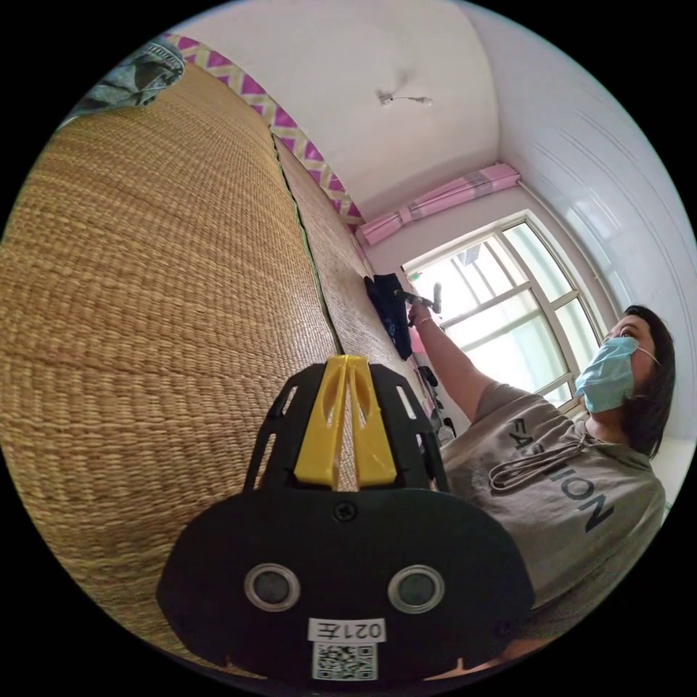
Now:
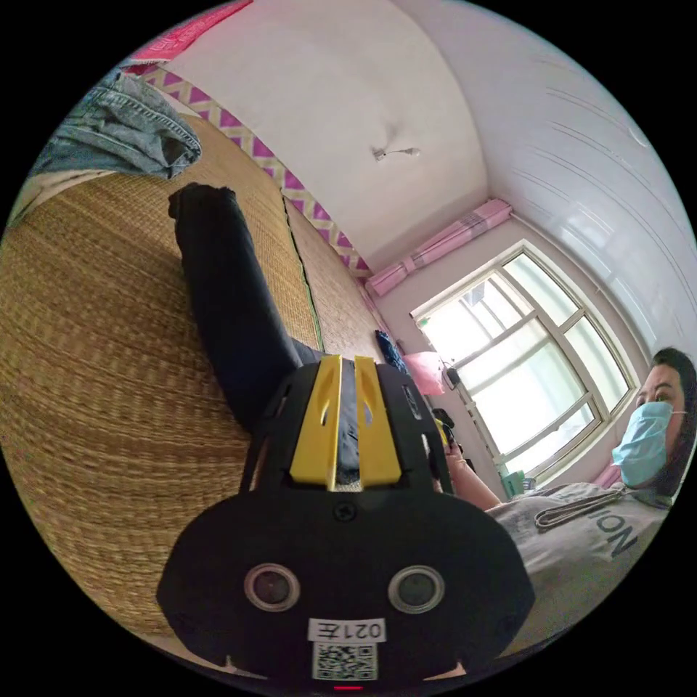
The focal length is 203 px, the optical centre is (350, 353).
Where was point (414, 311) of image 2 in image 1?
[405, 265]
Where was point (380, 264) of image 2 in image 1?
[374, 212]
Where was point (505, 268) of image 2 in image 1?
[505, 233]
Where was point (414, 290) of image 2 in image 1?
[407, 243]
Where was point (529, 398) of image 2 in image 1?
[513, 366]
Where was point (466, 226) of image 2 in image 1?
[470, 184]
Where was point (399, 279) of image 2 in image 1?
[393, 229]
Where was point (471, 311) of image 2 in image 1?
[462, 271]
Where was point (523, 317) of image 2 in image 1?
[514, 287]
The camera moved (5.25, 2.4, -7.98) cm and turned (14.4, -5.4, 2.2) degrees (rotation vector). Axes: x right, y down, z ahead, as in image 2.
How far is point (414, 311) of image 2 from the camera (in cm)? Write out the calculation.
Same point in image 1: (405, 265)
Lens distortion: small
Corrected for the turn = (405, 265) rotated by (-14.4, 5.4, -2.2) degrees = (419, 317)
Parallax in y = 317 - 311 = 6 px, too small to triangulate
Depth ≈ 243.4 cm
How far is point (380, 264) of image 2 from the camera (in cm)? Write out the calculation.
Same point in image 1: (374, 212)
Lens distortion: too large to triangulate
Depth ≈ 273.3 cm
